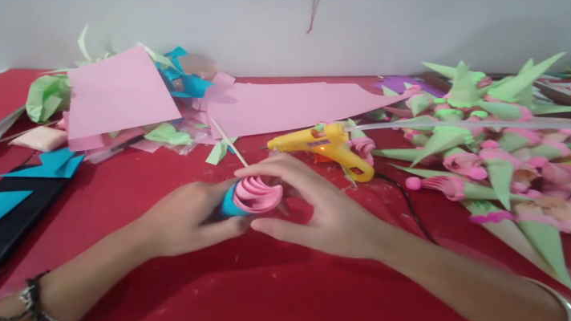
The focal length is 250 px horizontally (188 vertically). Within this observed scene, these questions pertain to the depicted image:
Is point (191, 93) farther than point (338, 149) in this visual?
Yes

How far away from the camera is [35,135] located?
31.3 centimetres

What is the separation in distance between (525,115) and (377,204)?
0.847 ft

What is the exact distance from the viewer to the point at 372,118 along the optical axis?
17.62 inches

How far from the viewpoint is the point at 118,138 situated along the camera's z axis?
34.9 centimetres

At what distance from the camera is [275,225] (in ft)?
0.659

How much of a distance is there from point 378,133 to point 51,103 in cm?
54.1

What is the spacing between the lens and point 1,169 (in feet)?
0.944

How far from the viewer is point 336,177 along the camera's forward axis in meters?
0.355

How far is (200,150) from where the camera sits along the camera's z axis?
0.359 meters

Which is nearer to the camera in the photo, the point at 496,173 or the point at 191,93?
the point at 496,173

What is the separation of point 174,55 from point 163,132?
20.7 centimetres

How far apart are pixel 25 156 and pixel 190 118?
24.5 cm

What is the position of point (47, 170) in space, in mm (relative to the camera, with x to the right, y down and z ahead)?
(-287, 20, 274)

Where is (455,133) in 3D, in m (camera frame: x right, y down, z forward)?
(0.203, -0.049, 0.348)

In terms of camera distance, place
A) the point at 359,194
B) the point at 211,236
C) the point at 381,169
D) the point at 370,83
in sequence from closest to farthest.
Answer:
the point at 211,236 → the point at 359,194 → the point at 381,169 → the point at 370,83

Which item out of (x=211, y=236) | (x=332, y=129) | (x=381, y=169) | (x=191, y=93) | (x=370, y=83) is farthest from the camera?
(x=370, y=83)

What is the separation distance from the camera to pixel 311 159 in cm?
37.2

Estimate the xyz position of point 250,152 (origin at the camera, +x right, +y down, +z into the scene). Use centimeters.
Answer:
(-5.1, -1.6, 36.9)

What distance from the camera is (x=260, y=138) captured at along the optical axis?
399mm

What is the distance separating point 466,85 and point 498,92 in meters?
0.045

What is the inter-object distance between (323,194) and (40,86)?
447 millimetres
